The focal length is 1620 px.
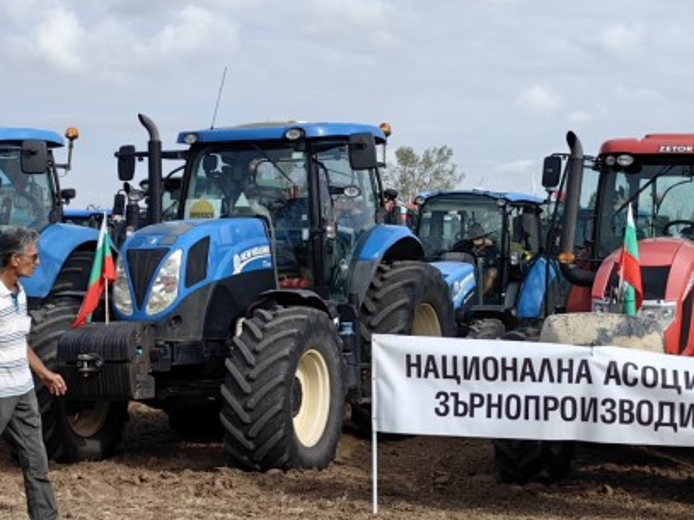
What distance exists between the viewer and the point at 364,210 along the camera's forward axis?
12954 mm

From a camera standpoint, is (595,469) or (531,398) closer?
(531,398)

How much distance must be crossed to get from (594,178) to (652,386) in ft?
8.21

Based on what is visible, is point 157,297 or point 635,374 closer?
point 635,374

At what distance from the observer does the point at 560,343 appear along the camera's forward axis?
32.4ft

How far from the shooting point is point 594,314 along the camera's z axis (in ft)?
32.9

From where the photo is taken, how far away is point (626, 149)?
37.0ft

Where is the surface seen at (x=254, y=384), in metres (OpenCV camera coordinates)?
(-0.60, 0.81, 10.54)

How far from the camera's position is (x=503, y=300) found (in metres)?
16.9

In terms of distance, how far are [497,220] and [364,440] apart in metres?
6.43

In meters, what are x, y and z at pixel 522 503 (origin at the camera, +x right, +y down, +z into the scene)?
(1.08, 1.50, 9.95)

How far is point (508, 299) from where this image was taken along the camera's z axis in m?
15.6

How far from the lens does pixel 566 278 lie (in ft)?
36.8

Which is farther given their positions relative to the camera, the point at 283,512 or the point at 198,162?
the point at 198,162

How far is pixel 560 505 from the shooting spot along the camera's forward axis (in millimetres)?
9888

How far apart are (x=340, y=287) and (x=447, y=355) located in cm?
296

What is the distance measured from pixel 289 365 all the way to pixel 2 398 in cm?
264

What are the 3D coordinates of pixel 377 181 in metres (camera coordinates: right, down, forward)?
(0.25, -0.63, 13.16)

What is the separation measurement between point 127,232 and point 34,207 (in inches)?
92.4

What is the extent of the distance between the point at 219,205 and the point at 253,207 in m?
0.26

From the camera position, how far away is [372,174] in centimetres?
1312
